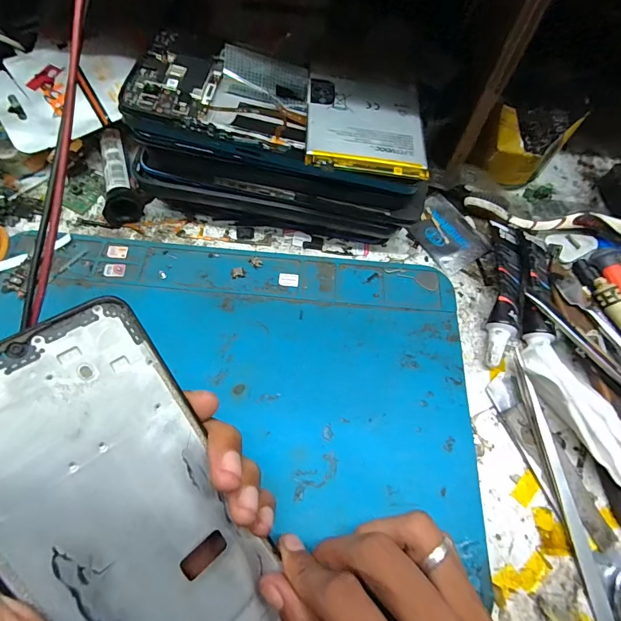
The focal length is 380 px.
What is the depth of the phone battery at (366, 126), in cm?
20.3
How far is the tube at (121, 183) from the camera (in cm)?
26.4
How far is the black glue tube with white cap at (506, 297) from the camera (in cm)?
24.4
